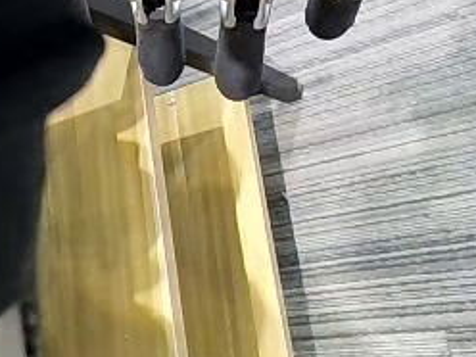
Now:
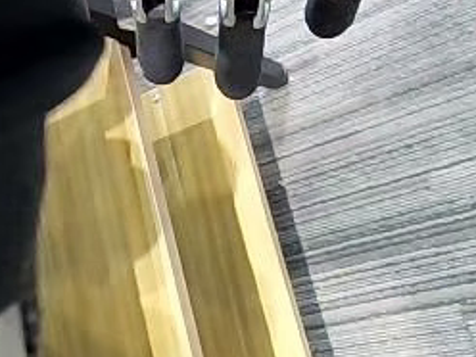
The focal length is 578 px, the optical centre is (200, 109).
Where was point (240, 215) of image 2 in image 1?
[240, 223]
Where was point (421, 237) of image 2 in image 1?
[415, 262]
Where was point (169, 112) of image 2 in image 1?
[182, 116]
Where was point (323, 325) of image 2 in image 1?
[311, 337]
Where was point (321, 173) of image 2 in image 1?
[324, 190]
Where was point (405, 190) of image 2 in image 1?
[404, 215]
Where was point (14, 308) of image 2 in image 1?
on the gripper
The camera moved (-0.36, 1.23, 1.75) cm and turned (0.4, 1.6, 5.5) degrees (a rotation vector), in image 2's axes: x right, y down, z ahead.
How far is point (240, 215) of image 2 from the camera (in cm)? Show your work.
Same point in image 1: (240, 223)
Lens distortion: small
With the camera's turn undone = (240, 223) rotated by (-0.4, -1.6, -5.5) degrees = (235, 223)
Disparity in y = 223 − 215 = 8 px, too small to triangulate
Depth by eye ≈ 56.0 cm
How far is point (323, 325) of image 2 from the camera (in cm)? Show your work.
Same point in image 1: (311, 337)
Lens distortion: small
With the camera's turn undone = (311, 337) rotated by (-0.4, -1.6, -5.5) degrees = (316, 330)
Disparity in x = 316 − 323 = -7 px, too small to triangulate
Depth by eye ≈ 61.1 cm
